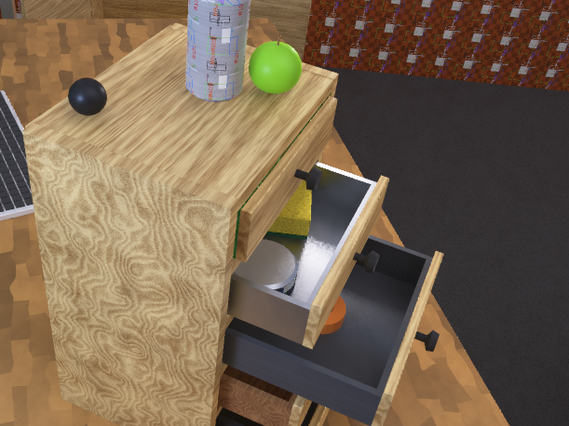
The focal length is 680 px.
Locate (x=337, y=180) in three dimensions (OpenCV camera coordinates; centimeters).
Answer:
(7.2, -4.4, 93.0)

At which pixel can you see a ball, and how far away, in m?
(88,96), 0.708 m

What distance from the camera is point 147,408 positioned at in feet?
3.020

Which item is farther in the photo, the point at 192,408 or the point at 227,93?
the point at 192,408

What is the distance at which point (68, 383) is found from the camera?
0.967m

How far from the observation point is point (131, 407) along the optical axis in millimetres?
936

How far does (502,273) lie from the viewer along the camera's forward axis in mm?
2719

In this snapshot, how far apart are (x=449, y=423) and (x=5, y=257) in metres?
0.799

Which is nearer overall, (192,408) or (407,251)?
(192,408)

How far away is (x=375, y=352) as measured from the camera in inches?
34.68

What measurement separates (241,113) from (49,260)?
0.289 meters

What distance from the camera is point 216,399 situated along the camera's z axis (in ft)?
2.838

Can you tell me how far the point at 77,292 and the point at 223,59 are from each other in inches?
13.04

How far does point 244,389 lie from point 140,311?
169mm

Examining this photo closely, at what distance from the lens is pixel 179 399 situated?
87.6 cm

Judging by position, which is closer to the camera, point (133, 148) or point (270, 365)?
point (133, 148)

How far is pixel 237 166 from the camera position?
0.699m

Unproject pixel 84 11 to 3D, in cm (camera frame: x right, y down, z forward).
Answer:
(-76.4, -76.9, 260.8)
